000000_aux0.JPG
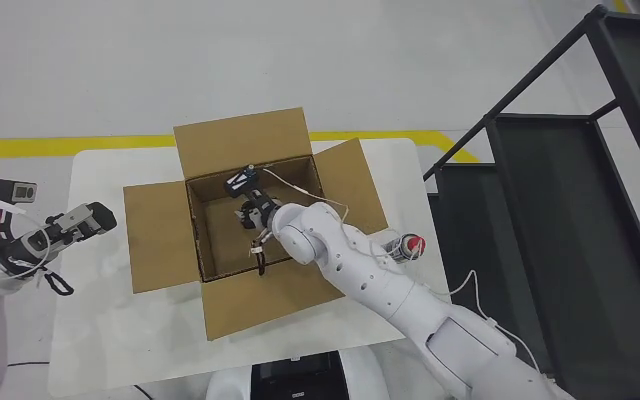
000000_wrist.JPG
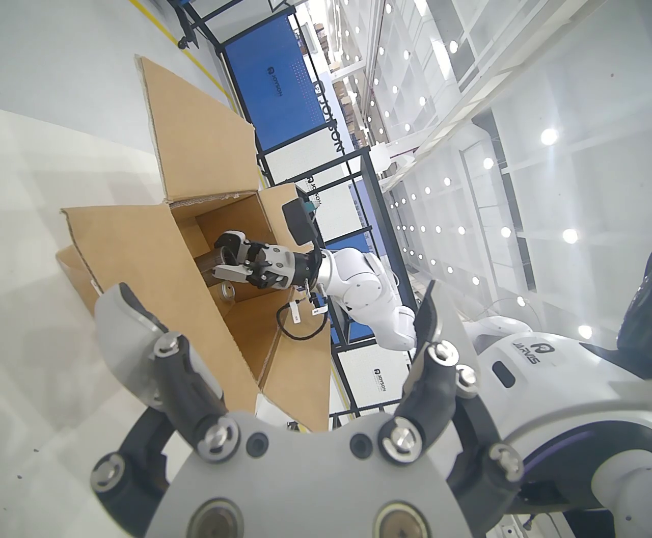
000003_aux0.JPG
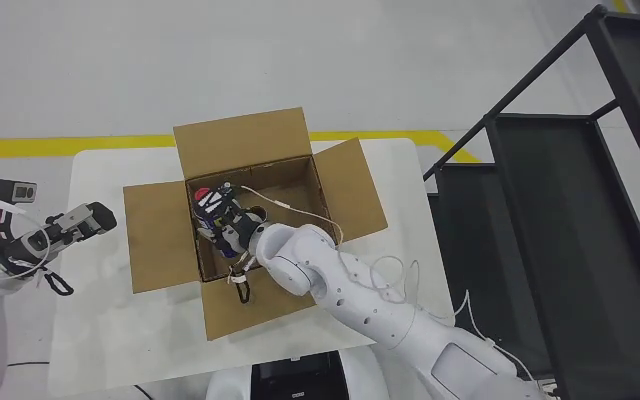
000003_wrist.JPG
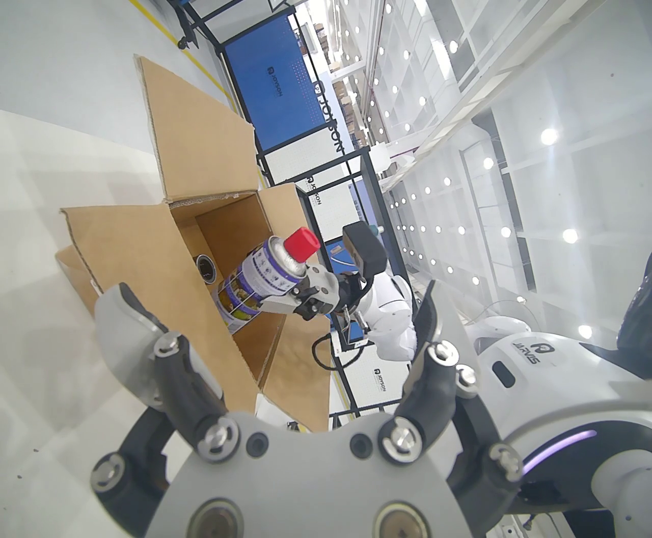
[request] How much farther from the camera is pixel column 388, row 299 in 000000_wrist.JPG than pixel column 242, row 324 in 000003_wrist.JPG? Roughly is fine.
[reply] 11cm
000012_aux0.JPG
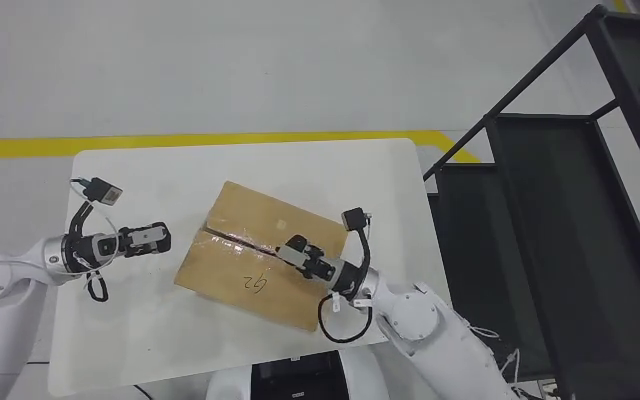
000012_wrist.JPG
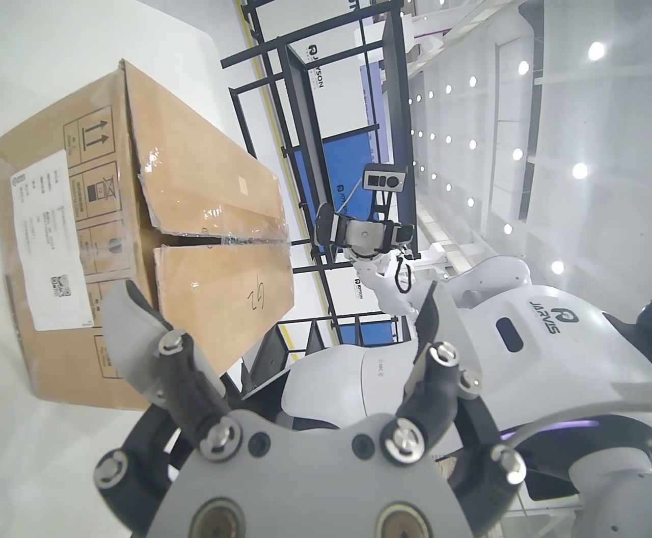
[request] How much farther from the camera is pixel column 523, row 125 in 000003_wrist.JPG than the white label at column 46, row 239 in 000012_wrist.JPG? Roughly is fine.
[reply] 326cm
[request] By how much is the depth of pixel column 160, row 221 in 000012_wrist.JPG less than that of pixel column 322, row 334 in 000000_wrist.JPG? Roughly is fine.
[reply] 36cm
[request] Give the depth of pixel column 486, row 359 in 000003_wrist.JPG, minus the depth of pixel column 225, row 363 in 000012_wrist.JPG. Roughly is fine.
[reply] 27cm
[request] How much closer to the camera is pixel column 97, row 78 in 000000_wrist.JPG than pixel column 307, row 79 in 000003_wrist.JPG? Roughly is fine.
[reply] 169cm
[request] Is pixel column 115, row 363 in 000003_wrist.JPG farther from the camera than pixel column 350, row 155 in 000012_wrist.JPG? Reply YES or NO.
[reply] NO
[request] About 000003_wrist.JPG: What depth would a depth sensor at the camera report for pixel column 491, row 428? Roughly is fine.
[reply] 7cm
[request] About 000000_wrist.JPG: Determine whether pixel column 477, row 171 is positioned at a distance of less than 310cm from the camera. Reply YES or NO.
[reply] NO
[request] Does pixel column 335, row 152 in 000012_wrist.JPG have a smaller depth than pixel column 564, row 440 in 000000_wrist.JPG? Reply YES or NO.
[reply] NO
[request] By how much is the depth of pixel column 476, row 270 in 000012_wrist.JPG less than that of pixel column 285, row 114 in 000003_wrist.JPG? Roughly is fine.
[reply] 229cm
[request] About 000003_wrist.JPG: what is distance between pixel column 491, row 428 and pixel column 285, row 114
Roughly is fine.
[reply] 345cm
